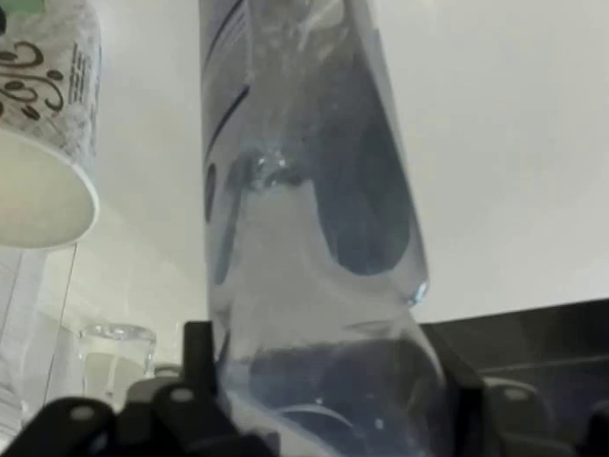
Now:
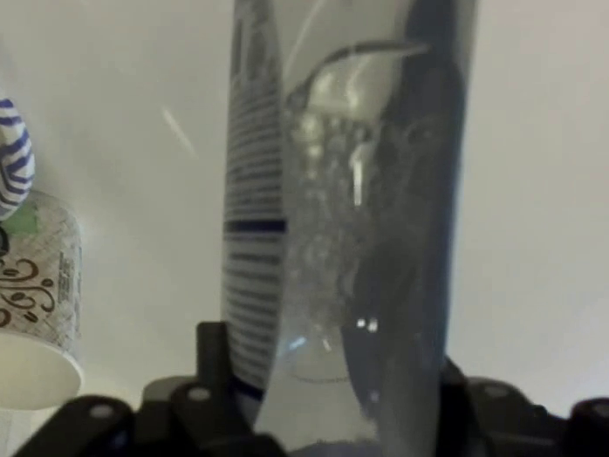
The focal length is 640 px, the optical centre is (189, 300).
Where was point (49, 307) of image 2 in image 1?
[56, 105]
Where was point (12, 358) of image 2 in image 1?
[6, 169]
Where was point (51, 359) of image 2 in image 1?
[57, 173]
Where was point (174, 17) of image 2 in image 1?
out of view
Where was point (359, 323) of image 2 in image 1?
moved
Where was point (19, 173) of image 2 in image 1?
out of view
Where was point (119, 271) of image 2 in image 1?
[147, 93]
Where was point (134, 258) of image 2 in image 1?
[168, 74]
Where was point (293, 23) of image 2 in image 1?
out of view
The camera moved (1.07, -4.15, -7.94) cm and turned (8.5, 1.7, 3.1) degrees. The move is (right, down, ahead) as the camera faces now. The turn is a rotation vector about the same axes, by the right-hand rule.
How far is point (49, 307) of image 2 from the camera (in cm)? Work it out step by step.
In image 1: (56, 105)
Lens distortion: small
Without the rotation = (56, 105) rotated by (-8.5, -1.7, -3.1) degrees = (33, 212)
Parallax in y = 212 - 307 = -95 px
Pixels from centre = 212 - 300 = -88 px
Depth = (focal length * move down - pixels from centre * move ahead) / parallax = (640 * (-4.15) - (-88) * (-7.94)) / (-95) = (-2656 - 698.72) / (-95) = -3354.72 / (-95) = 35.3 cm
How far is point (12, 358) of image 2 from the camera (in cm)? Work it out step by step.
In image 1: (6, 169)
Lens distortion: small
Without the rotation = (6, 169) rotated by (-8.5, -1.7, -3.1) degrees = (-15, 275)
Parallax in y = 275 - 358 = -83 px
Pixels from centre = 275 - 300 = -25 px
Depth = (focal length * move down - pixels from centre * move ahead) / parallax = (640 * (-4.15) - (-25) * (-7.94)) / (-83) = (-2656 - 198.5) / (-83) = -2854.5 / (-83) = 34.4 cm
